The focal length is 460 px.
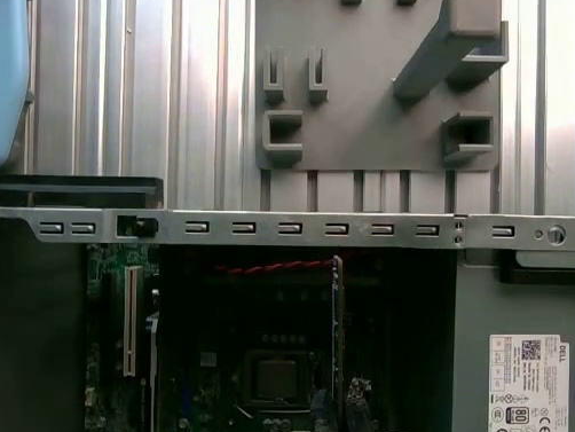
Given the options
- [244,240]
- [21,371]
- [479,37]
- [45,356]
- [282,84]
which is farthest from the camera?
[282,84]

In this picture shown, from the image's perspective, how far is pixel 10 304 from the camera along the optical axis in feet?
0.93

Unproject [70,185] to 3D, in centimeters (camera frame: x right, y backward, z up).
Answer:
(-11.9, -25.4, 1.7)

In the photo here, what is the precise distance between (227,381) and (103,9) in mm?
328

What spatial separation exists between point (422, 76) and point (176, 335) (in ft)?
0.86

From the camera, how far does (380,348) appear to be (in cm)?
36.8

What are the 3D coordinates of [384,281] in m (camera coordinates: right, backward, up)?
(0.080, -0.371, -0.054)

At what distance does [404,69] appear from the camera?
342mm

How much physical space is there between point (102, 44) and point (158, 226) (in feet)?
0.82

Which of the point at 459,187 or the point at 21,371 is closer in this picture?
the point at 21,371

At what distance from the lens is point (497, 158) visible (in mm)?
381

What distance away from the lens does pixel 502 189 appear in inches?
15.06

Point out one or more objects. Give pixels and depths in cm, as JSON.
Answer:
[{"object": "socket", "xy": [275, 379], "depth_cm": 36.2}]

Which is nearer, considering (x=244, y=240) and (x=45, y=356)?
(x=244, y=240)

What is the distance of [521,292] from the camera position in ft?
0.75

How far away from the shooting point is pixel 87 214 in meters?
0.22

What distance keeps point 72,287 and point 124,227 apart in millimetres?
177

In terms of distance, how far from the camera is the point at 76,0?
15.54 inches
